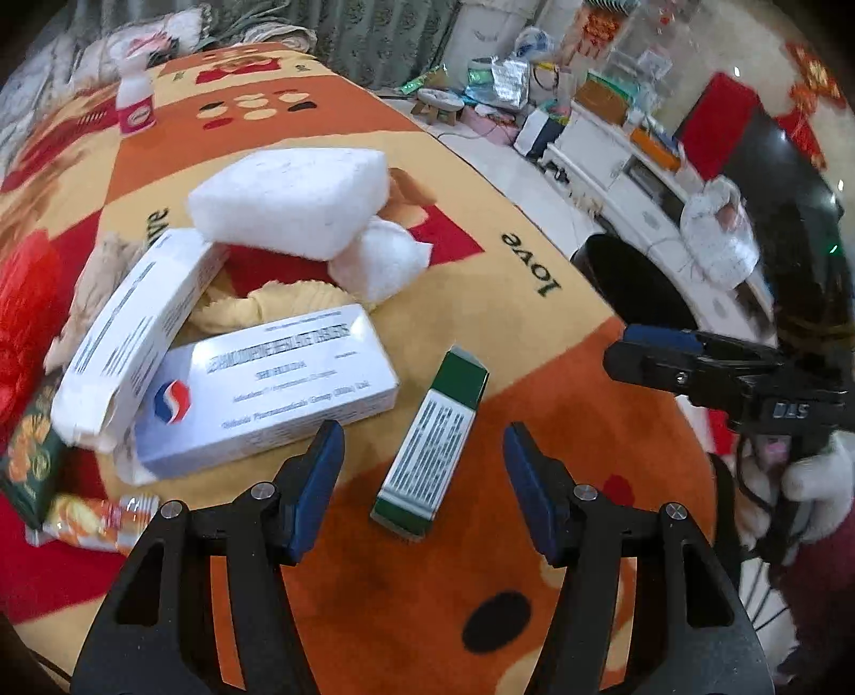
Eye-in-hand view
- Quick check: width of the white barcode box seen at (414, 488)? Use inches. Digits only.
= 0.8
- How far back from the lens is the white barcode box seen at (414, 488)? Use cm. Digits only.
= 10.5
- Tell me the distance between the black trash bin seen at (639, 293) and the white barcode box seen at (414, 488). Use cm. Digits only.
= 41.4
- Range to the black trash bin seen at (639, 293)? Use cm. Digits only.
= 37.0
